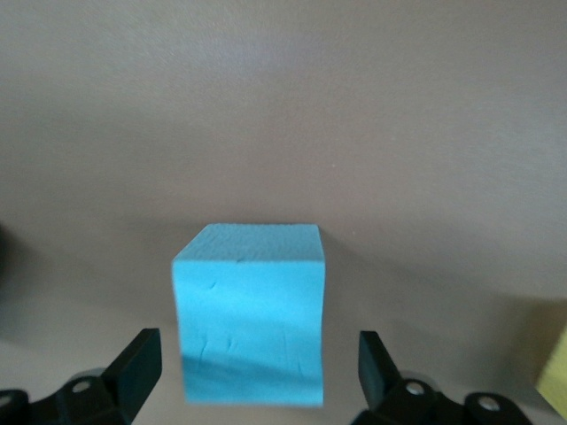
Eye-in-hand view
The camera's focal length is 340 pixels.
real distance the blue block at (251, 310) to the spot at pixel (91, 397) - 57 mm
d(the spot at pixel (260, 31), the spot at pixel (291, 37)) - 15 mm
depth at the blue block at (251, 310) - 131 mm
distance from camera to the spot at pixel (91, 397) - 101 mm
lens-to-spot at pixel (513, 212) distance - 176 mm
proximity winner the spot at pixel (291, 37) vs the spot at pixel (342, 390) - The spot at pixel (291, 37)
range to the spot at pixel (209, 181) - 178 mm
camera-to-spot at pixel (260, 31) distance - 163 mm
